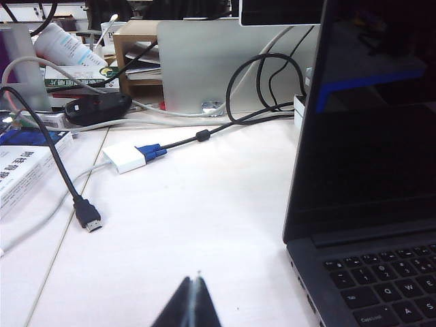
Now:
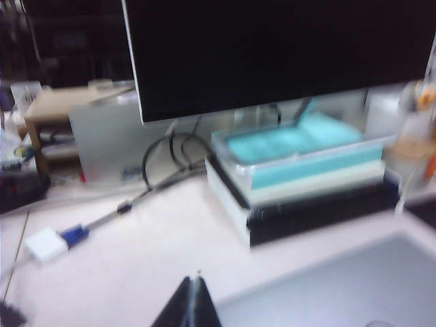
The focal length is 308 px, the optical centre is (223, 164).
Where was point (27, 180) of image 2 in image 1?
[110, 97]
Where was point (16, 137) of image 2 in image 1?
[102, 60]
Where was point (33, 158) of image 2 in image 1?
[116, 80]
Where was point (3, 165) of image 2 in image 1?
[89, 82]
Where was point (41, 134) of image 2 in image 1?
[127, 55]
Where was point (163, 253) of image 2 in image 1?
[243, 183]
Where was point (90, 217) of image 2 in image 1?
[169, 141]
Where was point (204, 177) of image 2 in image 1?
[290, 121]
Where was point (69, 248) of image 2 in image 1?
[146, 164]
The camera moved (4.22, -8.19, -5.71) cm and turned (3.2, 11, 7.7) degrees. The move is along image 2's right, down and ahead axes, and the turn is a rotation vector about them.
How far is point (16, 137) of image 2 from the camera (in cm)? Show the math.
Same point in image 1: (102, 60)
Lens distortion: small
With the camera's turn undone = (102, 60) rotated by (-3.2, -11, -7.7) degrees = (17, 92)
Disparity in y = 92 - 137 = -45 px
Pixels from centre = 92 - 164 = -72 px
Depth = (focal length * move down - pixels from centre * move ahead) / disparity = (308 * (-8.19) - (-72) * (-5.71)) / (-45) = (-2522.52 - 411.12) / (-45) = -2933.64 / (-45) = 65.2 cm
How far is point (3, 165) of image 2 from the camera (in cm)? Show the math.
Same point in image 1: (89, 82)
Lens distortion: small
With the camera's turn undone = (89, 82) rotated by (-3.2, -11, -7.7) degrees = (4, 117)
Disparity in y = 117 - 165 = -48 px
Pixels from centre = 117 - 164 = -47 px
Depth = (focal length * move down - pixels from centre * move ahead) / disparity = (308 * (-8.19) - (-47) * (-5.71)) / (-48) = (-2522.52 - 268.37) / (-48) = -2790.89 / (-48) = 58.1 cm
